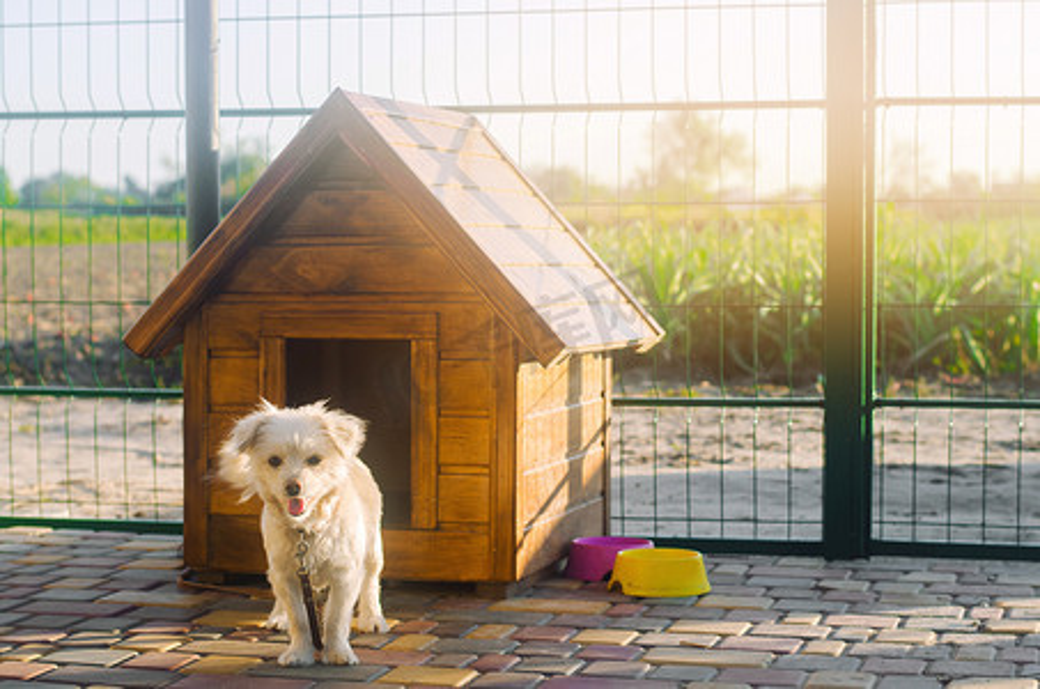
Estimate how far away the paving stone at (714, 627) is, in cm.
555.1
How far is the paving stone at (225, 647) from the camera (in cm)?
527.3
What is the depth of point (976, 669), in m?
4.918
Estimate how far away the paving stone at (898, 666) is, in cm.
497.9
